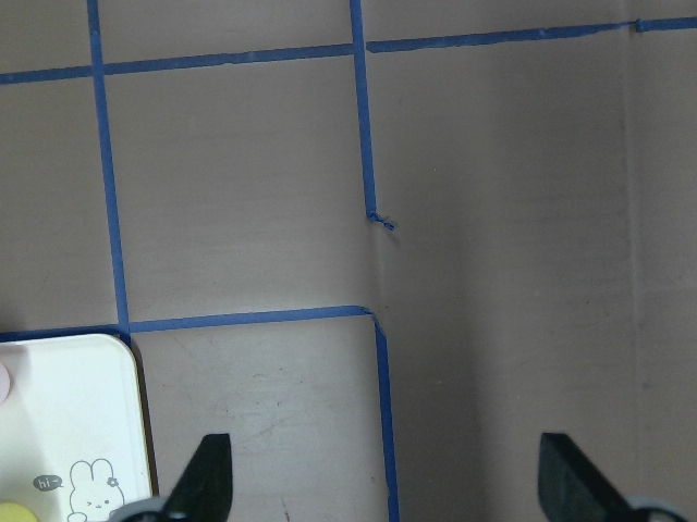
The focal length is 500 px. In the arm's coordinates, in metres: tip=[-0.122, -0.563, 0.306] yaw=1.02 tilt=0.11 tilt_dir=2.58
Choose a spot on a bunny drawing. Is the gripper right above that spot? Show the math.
Bunny drawing: pixel (98, 495)
Going straight down, the gripper lands at: (367, 323)
Offset right in the picture ≈ -0.263 m
Offset up in the picture ≈ -0.160 m
Picture right, in the arm's axes = (cos(yaw), sin(yaw)) = (cos(1.02), sin(1.02)) = (0.523, 0.852)
Picture up, in the arm's axes = (-sin(yaw), cos(yaw)) = (-0.852, 0.523)
Move = offset right × picture right + offset up × picture up = -0.263 × (0.523, 0.852) + (-0.160) × (-0.852, 0.523) = (-0.001, -0.308) m
Target = tip + move = (-0.122, -0.563) + (-0.001, -0.308) = (-0.123, -0.871) m
Length of the move = √((-0.001)² + (-0.308)²) = 0.308 m
Lined up (within 0.02 m)? 0.308 ≥ 0.02, so no
